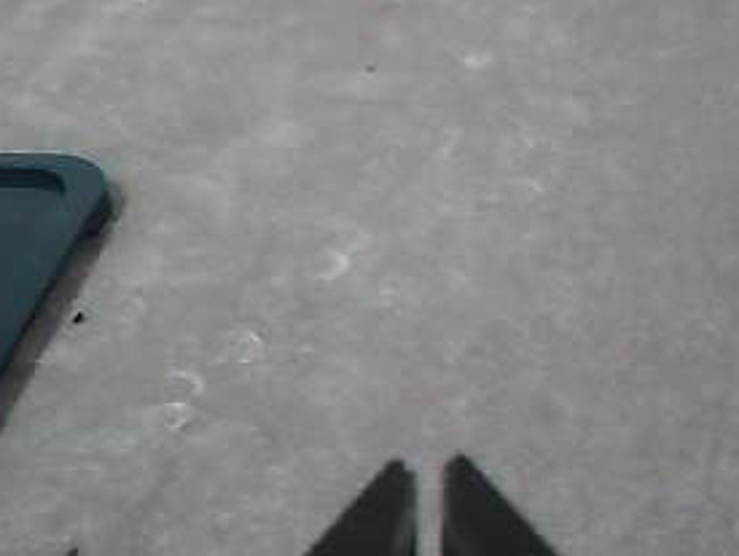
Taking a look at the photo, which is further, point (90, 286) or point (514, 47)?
point (514, 47)

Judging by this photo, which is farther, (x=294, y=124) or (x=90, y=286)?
(x=294, y=124)

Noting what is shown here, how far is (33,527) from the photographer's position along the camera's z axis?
27.7 cm

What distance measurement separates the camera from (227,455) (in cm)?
29.2

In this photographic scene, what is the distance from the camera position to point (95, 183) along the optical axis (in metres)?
0.380

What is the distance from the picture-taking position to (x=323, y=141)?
1.342 ft

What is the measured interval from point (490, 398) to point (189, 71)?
210 millimetres

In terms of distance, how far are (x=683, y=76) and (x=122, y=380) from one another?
0.237 meters

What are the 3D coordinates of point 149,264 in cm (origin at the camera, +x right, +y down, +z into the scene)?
(-6.4, -0.4, 35.7)

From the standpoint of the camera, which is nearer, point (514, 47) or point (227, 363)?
point (227, 363)

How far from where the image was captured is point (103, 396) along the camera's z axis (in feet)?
1.022

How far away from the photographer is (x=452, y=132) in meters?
0.410

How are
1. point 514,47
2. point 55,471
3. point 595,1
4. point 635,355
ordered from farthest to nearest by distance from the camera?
1. point 595,1
2. point 514,47
3. point 635,355
4. point 55,471

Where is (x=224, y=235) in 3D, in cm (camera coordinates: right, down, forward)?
(-4.4, -1.3, 36.7)

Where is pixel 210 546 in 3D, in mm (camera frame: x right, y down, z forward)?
(-34, 58, 270)

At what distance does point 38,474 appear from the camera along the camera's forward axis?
0.291 m

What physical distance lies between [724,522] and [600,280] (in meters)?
0.090

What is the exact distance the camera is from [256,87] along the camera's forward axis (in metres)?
0.442

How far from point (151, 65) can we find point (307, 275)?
5.98 inches

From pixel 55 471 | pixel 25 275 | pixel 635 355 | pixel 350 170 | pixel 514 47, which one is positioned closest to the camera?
pixel 55 471

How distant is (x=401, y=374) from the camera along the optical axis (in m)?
0.311

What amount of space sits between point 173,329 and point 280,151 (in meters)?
0.096

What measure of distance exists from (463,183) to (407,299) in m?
0.062
